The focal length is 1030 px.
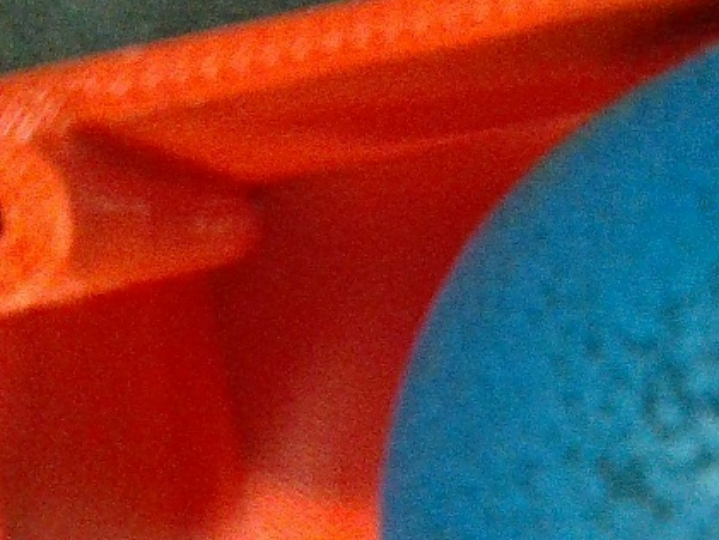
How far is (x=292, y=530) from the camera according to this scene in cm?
13.8

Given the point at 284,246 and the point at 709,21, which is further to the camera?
the point at 284,246

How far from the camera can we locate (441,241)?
13.6cm

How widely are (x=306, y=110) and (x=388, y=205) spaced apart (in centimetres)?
6.7

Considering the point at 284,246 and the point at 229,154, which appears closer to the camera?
the point at 229,154

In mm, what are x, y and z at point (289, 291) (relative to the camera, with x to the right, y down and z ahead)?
(-9, 3, 137)

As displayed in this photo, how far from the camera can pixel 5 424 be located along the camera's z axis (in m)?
0.062

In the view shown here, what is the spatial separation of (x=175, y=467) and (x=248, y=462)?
3.6cm

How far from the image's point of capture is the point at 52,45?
0.446ft

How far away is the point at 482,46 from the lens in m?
0.058

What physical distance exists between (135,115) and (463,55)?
0.062ft

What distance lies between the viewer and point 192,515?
0.106 meters

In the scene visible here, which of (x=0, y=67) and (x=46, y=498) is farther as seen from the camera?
(x=0, y=67)

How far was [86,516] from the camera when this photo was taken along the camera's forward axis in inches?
2.89

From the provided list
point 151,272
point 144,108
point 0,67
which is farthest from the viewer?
point 0,67

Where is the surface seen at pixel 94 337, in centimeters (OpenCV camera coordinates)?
(-2.1, 0.5, 8.3)

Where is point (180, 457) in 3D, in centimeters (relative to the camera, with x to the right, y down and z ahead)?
(-1.8, 1.9, 10.5)

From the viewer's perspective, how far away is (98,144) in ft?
0.198

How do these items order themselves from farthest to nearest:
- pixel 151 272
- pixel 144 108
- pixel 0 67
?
1. pixel 0 67
2. pixel 151 272
3. pixel 144 108

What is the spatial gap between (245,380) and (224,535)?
0.92 inches

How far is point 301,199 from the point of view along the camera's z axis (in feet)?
0.445

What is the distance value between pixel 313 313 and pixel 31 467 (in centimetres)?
7.3
